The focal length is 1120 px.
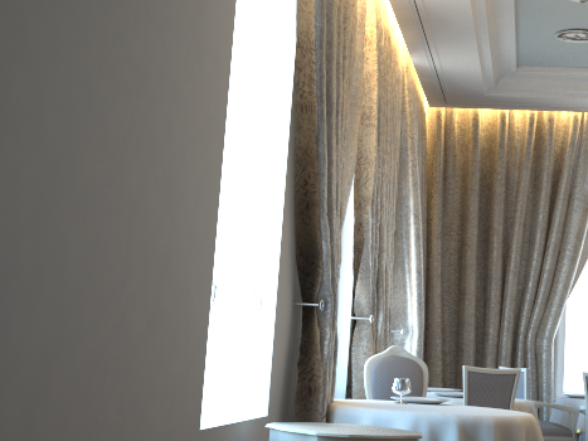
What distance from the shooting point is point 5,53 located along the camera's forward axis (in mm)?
3163

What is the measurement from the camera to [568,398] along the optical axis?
11.1 meters

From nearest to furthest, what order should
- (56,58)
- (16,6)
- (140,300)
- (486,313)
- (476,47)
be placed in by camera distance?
1. (16,6)
2. (56,58)
3. (140,300)
4. (476,47)
5. (486,313)

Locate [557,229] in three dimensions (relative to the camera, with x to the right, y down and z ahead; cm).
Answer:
(299, 11, 1250)

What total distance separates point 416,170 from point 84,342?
7.80 meters

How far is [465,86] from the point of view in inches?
469

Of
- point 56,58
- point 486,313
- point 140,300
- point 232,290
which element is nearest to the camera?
point 56,58

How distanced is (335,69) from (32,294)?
3.94 m

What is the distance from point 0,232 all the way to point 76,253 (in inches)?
21.1

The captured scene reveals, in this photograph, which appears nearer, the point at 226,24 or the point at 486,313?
the point at 226,24

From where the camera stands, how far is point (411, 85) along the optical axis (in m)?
11.3

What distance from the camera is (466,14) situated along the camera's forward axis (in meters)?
9.39

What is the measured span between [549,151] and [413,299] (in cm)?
264

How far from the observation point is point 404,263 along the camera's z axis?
38.0ft

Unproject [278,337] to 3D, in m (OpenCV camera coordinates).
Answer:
(-0.09, 0.69, 6.73)

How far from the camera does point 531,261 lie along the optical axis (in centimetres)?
1255

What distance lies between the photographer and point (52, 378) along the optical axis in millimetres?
3592

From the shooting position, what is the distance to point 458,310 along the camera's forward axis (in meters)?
12.9

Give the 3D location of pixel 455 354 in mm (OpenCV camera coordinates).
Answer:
(1860, 1545, 12836)

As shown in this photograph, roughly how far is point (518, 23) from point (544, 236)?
309 centimetres

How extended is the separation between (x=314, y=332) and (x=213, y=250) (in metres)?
1.94

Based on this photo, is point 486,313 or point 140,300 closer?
point 140,300

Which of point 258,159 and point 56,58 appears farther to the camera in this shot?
point 258,159
